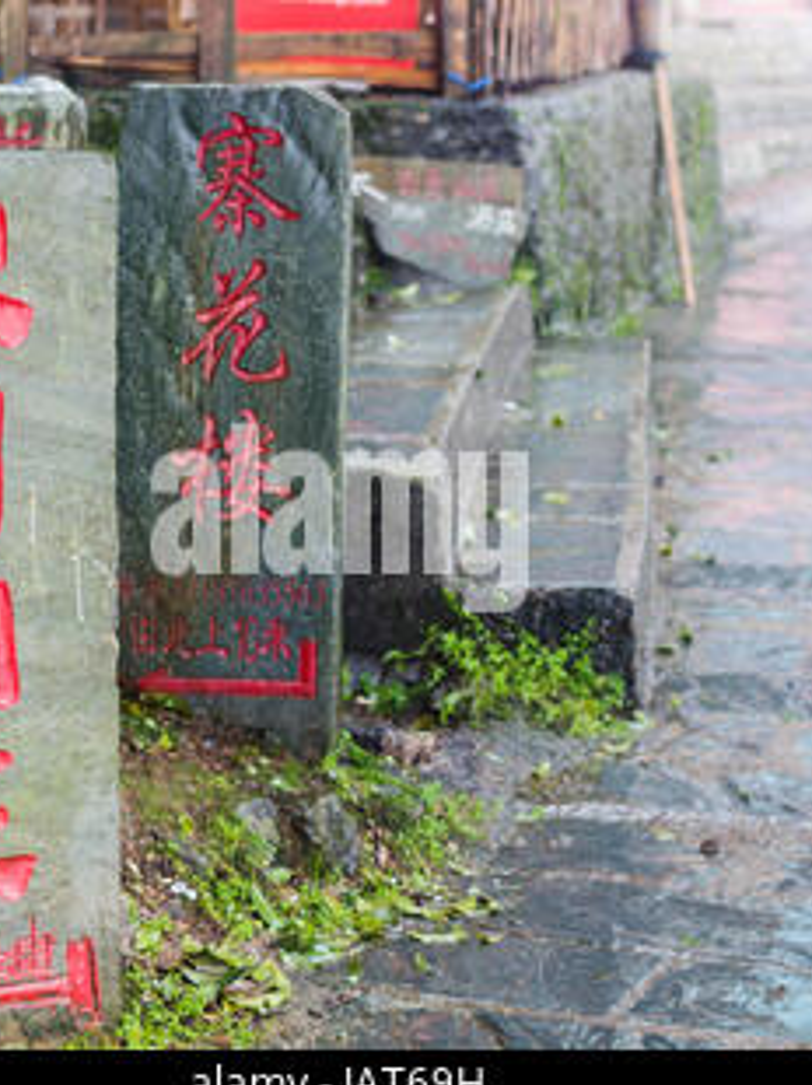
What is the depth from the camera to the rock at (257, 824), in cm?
583.2
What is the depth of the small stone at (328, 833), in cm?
589.8
